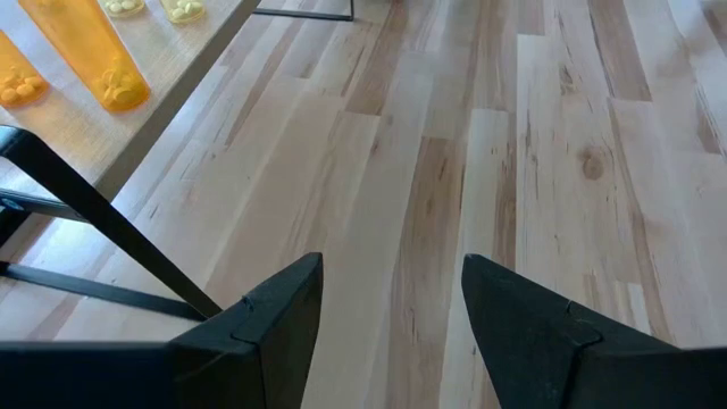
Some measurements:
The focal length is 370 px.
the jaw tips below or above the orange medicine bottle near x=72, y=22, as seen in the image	Below.
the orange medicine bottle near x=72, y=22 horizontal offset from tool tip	Left 12.7cm.
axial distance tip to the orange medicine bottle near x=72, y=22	6.4cm.
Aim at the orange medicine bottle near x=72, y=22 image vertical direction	Up.
